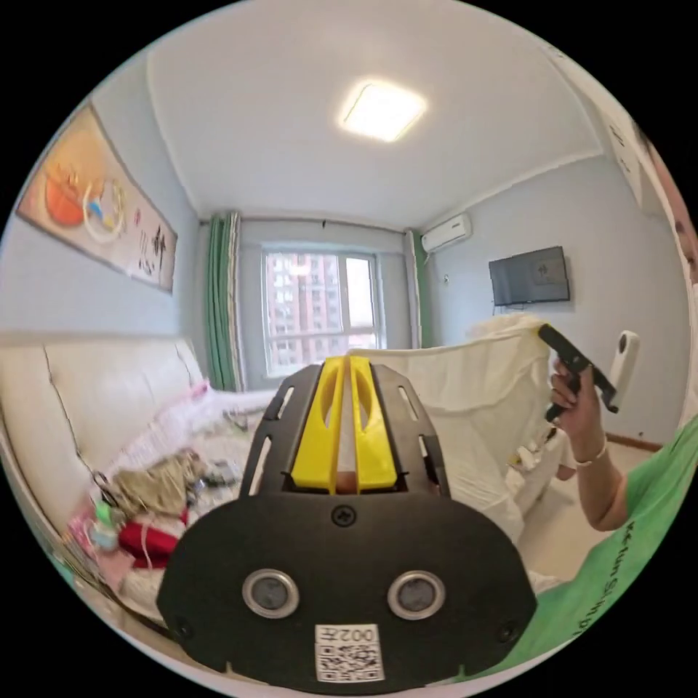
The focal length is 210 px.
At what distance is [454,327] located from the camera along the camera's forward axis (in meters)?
2.930

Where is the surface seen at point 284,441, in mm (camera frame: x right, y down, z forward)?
(-25, 32, 71)

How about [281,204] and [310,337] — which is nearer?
[281,204]

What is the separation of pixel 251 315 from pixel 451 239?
3069 mm

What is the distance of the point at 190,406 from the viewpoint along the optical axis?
120.5cm

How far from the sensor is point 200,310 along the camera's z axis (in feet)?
6.809

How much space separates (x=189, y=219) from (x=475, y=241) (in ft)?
12.262

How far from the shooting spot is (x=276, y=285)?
2697mm

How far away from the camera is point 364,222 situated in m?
2.828

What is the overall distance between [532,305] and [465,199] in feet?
5.915

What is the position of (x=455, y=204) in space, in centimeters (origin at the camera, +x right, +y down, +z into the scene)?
(154.5, -224.5, 236.5)

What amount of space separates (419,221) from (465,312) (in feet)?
5.472

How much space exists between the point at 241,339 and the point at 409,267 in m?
2.830

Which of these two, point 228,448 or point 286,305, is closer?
point 228,448

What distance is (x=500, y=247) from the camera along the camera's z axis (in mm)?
2037

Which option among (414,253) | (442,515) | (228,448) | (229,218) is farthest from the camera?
(414,253)

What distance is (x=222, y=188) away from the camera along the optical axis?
62.76 inches

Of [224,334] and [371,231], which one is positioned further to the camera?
[371,231]

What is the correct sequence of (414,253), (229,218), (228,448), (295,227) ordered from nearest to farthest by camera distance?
(228,448), (229,218), (295,227), (414,253)

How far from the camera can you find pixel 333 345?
3.186m

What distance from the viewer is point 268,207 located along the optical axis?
2.161 m

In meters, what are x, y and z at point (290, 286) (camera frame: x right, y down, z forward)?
(-0.889, -0.985, 2.782)

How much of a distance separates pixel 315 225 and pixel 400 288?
170.6 centimetres
